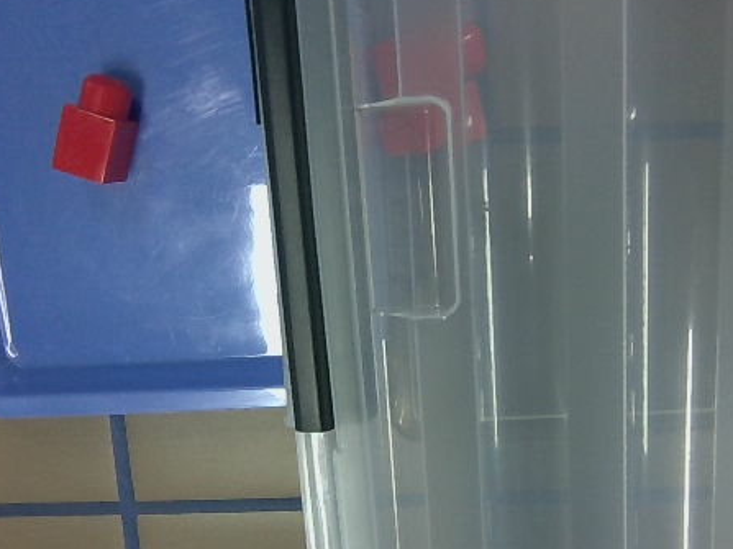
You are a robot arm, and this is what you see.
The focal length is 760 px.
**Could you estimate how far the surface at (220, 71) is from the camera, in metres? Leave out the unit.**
0.446

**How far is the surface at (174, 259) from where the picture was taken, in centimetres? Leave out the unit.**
46.7

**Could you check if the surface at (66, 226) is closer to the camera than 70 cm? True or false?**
true

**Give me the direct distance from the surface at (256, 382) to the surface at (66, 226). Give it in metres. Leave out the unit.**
0.146

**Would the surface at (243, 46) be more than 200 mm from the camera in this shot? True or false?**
true

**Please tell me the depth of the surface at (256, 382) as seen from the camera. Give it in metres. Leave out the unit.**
0.454

